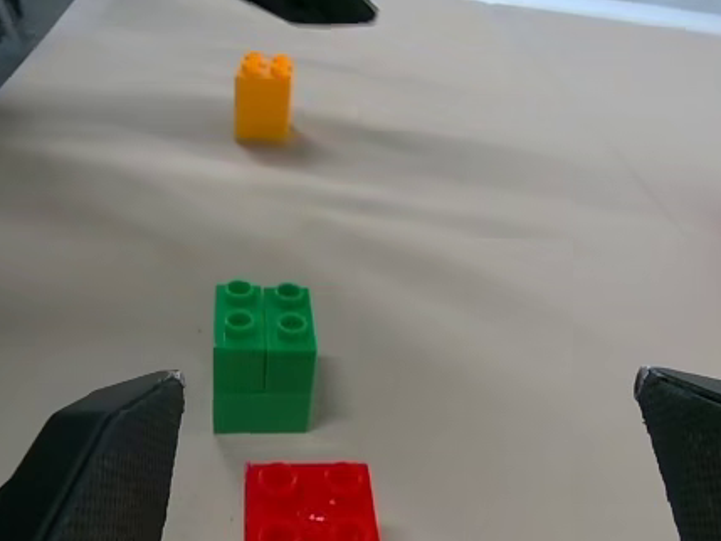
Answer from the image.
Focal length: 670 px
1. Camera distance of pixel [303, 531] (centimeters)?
The depth is 14.7 centimeters.
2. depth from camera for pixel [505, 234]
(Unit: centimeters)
It's 33.6 centimeters away.
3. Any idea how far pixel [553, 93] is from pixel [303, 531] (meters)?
Straight line: 0.447 meters.
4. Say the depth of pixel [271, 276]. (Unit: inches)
I'd say 11.0 inches.
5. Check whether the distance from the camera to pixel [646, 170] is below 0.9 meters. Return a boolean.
True
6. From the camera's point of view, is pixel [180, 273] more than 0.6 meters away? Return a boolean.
False
